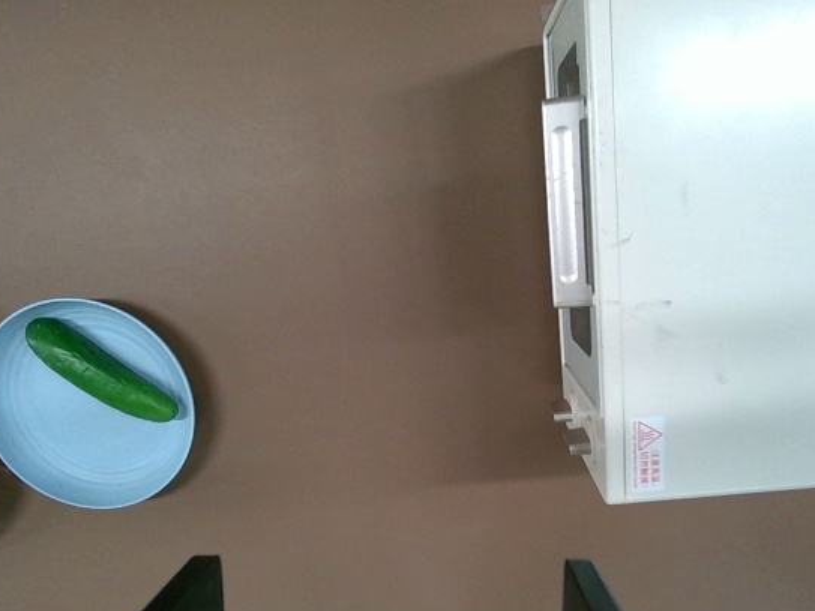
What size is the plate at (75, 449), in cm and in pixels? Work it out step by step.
Actual size ≈ 22.4 cm
Edges: (3, 321), (166, 484)
Size in the image = √((166 - 3)² + (484 - 321)²) = 231 px
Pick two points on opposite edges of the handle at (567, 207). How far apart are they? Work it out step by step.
Actual size ≈ 13.1 cm
Edges: (562, 98), (572, 305)
Size in the image = √((572 - 562)² + (305 - 98)²) = 207 px
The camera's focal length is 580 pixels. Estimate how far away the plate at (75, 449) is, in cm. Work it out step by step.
Distance from the camera = focal length × actual size / size in the image = 580 × 22.4 / 231 = 56.2 cm
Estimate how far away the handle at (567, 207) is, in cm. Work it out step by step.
Distance from the camera = focal length × actual size / size in the image = 580 × 13.1 / 207 = 36.7 cm
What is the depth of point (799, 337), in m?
0.374
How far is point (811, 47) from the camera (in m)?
0.332
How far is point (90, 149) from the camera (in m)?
0.540
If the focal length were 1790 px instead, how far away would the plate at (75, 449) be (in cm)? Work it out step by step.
Distance from the camera = focal length × actual size / size in the image = 1790 × 22.4 / 231 = 173.6 cm
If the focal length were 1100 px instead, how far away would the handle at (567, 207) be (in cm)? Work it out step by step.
Distance from the camera = focal length × actual size / size in the image = 1100 × 13.1 / 207 = 69.6 cm
